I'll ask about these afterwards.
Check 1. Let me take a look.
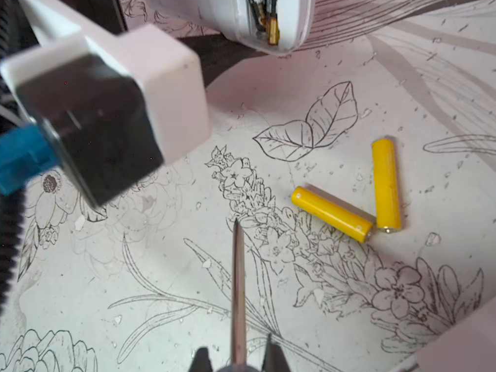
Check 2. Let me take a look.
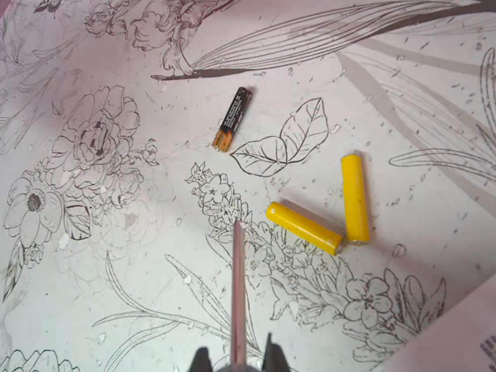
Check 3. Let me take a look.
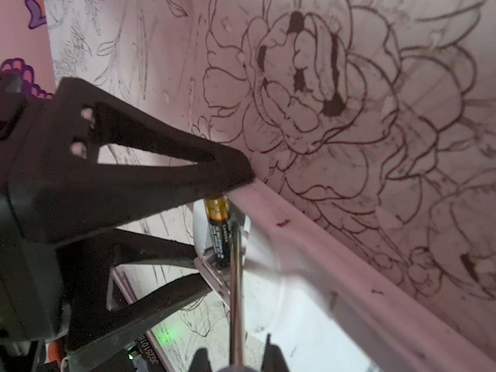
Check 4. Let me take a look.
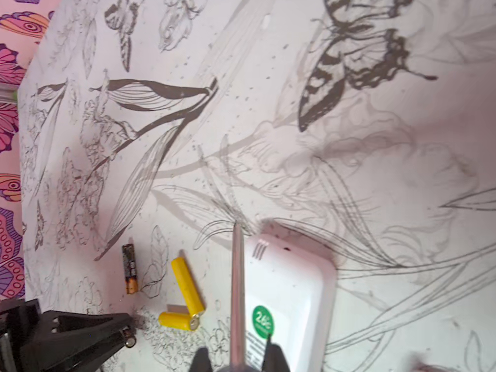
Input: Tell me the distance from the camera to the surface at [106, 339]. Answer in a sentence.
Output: It's 30.0cm away.
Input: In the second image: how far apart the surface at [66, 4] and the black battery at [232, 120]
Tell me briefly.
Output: Looks like 33.2cm.
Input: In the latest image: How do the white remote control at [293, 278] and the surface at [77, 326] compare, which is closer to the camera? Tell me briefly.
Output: the white remote control at [293, 278]
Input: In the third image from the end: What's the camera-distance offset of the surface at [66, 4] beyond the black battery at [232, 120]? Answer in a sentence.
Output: That's about 18.3cm.
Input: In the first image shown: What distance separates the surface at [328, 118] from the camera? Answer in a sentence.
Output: It's roughly 19.6cm from the lens.
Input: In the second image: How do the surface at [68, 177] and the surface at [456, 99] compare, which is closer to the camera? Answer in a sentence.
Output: The nearer one is the surface at [456, 99].
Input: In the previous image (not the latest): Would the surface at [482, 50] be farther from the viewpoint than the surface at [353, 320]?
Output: No.
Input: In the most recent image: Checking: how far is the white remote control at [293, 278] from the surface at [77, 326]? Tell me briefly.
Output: Just about 24.4cm.
